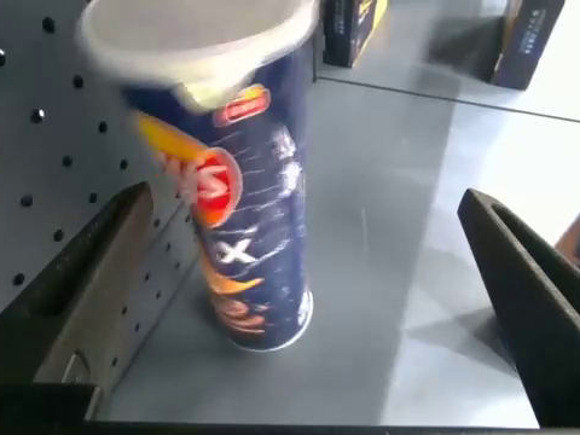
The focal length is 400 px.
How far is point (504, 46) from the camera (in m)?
0.374
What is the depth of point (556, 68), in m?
0.414
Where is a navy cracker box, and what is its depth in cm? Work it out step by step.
Pixel: (520, 59)
Endpoints: (503, 36), (545, 46)
Apparent size = √((545 - 503)² + (46 - 36)²) = 43 px
True size ≈ 3.8 cm
Distance = focal length · true size / apparent size = 400 · 3.8 / 43 = 35.3 cm
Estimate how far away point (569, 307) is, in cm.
8.1
